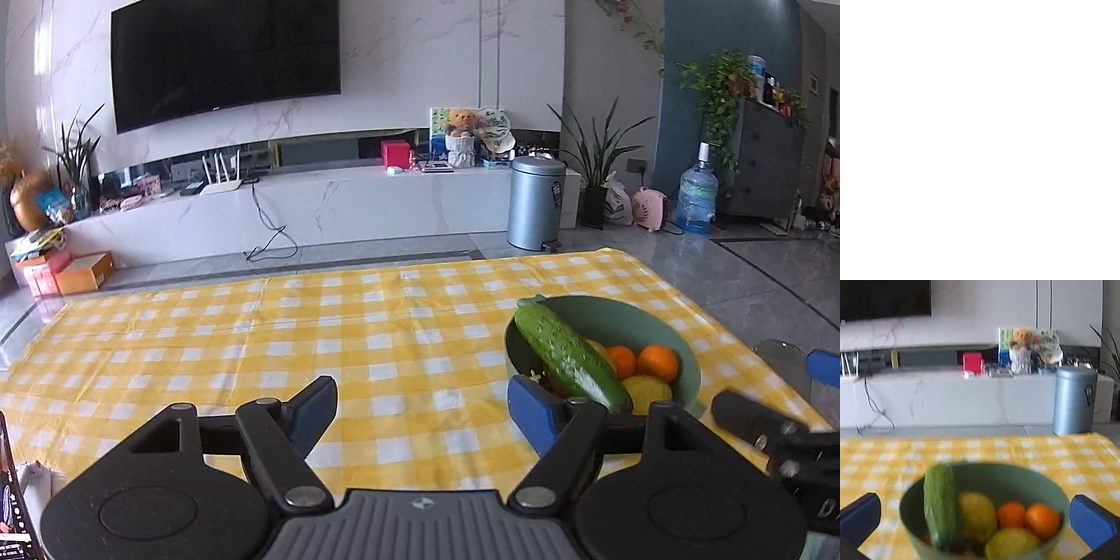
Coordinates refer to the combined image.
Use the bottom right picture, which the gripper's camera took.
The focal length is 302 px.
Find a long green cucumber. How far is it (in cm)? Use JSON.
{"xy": [940, 508], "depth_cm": 29.1}
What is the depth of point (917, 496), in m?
0.37
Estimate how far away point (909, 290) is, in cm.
177.7
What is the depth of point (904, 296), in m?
1.79
